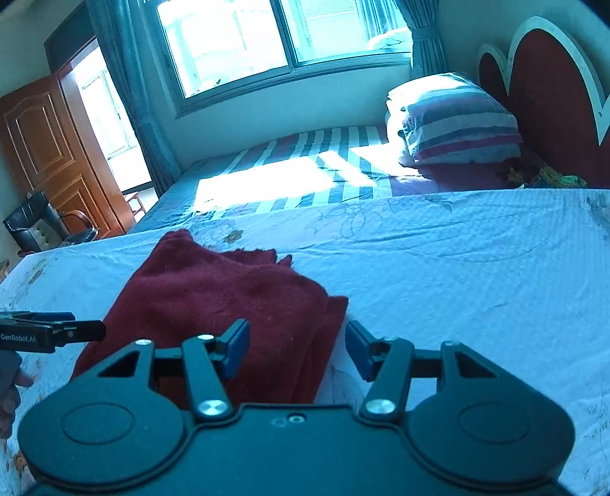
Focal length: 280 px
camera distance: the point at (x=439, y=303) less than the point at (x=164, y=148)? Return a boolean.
True
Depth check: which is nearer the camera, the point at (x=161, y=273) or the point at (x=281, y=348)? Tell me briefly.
I'd say the point at (x=281, y=348).
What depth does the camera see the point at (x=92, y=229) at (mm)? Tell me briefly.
1627 millimetres, roughly.
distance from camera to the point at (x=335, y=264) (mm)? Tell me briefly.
Approximately 298 millimetres.
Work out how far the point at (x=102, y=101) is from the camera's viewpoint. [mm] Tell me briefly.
Roughly 2750 millimetres.
